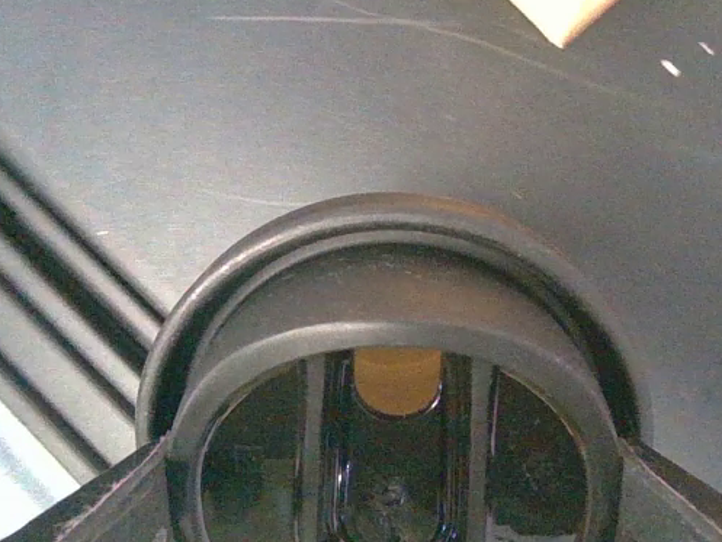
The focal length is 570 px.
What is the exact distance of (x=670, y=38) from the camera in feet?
0.81

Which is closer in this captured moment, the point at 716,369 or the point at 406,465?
the point at 406,465

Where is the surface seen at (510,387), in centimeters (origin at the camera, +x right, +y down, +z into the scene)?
(2.2, 1.7, 8.4)

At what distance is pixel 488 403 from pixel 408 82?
0.679 ft

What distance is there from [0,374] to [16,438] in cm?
3.2

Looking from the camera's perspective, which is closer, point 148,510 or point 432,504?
point 148,510

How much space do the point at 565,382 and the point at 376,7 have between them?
0.23m

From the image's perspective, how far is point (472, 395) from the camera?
84 mm

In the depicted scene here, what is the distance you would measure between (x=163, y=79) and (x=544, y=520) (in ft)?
0.86

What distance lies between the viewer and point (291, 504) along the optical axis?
9.0cm

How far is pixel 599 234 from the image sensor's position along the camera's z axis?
0.807 ft

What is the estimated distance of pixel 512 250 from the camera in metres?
0.09

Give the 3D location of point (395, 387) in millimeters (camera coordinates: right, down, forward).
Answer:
(6, 19, 92)

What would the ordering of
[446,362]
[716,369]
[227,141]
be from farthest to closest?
[227,141] → [716,369] → [446,362]

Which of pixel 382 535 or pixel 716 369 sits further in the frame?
pixel 716 369

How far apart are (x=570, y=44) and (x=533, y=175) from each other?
62mm

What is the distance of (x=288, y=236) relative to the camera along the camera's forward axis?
3.50 inches

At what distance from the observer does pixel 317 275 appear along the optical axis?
0.09m

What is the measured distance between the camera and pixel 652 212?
0.24 m

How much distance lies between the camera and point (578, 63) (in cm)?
25.1

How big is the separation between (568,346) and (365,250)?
3.4 cm

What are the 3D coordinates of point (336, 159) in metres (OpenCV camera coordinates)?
(-0.011, -0.052, 0.264)

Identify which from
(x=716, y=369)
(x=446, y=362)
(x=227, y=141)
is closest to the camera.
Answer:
(x=446, y=362)
